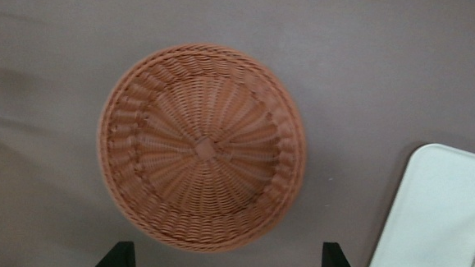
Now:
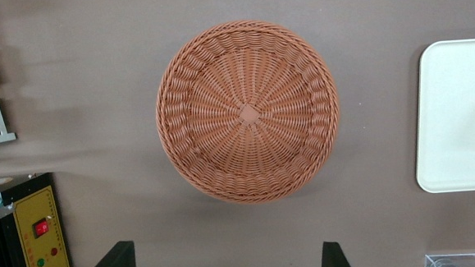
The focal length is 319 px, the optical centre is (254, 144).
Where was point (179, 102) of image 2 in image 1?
[134, 109]
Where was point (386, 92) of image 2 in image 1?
[363, 177]
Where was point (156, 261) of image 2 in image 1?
[59, 265]
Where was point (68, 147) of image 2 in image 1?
[4, 113]
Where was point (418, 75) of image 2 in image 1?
[404, 171]
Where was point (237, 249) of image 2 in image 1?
out of view
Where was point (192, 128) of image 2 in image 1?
[141, 141]
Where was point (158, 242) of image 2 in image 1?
[68, 247]
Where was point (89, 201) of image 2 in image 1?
[9, 178]
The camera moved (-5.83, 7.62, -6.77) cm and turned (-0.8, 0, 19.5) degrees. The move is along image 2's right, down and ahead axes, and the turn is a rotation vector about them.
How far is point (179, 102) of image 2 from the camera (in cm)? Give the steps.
Match in image 1: (134, 109)
Lens distortion: small
Corrected for the turn = (134, 109) rotated by (0.8, 0, -19.5) degrees = (128, 147)
Disparity in x = 128 − 179 = -51 px
Pixels from centre = 128 − 254 = -126 px
Depth = (focal length × move right − pixels from centre × move ahead) / disparity = (319 × (-5.83) − (-126) × (-6.77)) / (-51) = (-1859.77 − 853.02) / (-51) = -2712.79 / (-51) = 53.2 cm
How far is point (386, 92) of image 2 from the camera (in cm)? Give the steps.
Match in image 1: (363, 177)
Lens distortion: small
Corrected for the turn = (363, 177) rotated by (0.8, 0, -19.5) degrees = (367, 134)
Disparity in y = 134 − 92 = 42 px
Pixels from centre = 134 − 144 = -10 px
Depth = (focal length × move down − pixels from centre × move ahead) / disparity = (319 × 7.62 − (-10) × (-6.77)) / 42 = (2430.78 − 67.7) / 42 = 2363.08 / 42 = 56.3 cm
